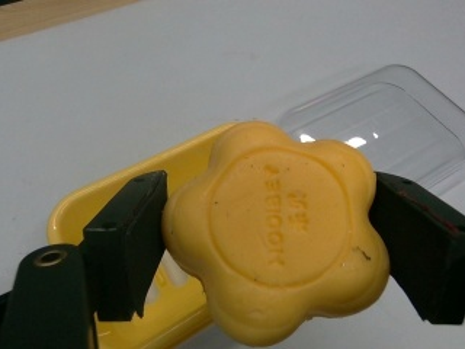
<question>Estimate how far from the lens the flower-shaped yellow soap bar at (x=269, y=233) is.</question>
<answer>74 millimeters</answer>
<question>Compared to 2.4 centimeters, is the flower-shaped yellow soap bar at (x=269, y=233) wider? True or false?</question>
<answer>true</answer>
